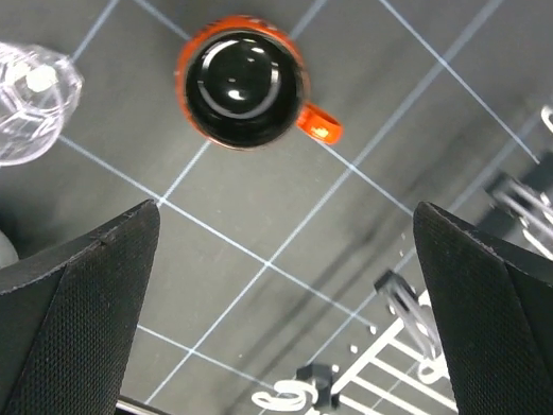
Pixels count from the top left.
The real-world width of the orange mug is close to 2.9 in.
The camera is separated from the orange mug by 11.2 in.
